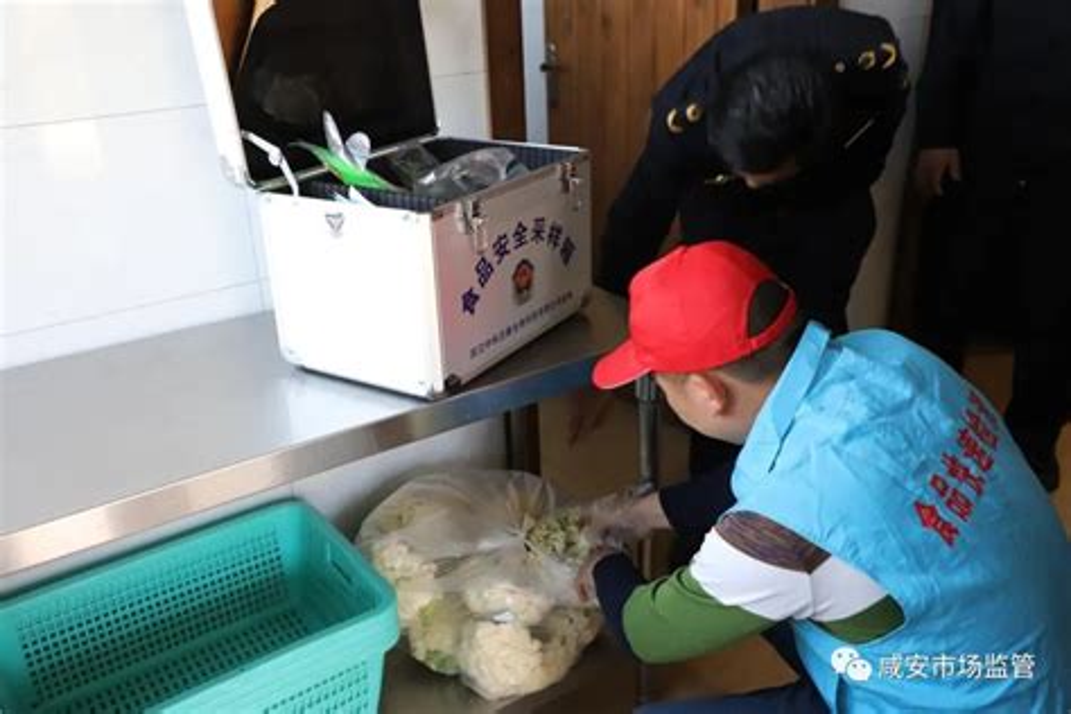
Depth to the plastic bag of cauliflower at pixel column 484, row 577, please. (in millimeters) 2451 millimeters
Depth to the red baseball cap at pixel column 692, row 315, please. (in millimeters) 1927 millimeters
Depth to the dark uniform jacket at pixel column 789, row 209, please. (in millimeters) 2542 millimeters
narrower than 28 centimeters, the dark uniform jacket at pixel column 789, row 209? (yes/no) No
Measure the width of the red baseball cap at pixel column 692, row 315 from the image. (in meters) 0.159 meters
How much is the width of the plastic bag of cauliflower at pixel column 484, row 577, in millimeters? 403 millimeters
